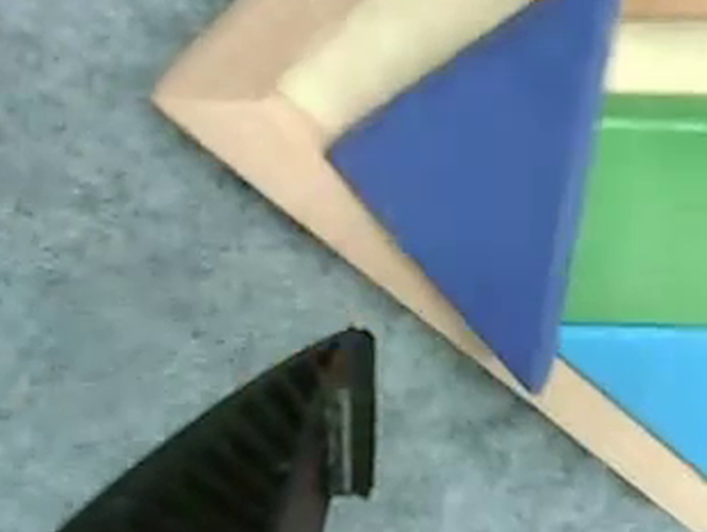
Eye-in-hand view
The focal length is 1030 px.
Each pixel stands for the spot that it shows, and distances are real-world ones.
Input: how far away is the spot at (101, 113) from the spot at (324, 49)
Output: Somewhere around 3.3 centimetres.
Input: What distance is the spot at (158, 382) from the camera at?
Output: That's 17.2 centimetres.
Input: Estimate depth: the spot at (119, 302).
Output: Roughly 16.3 centimetres from the viewpoint.
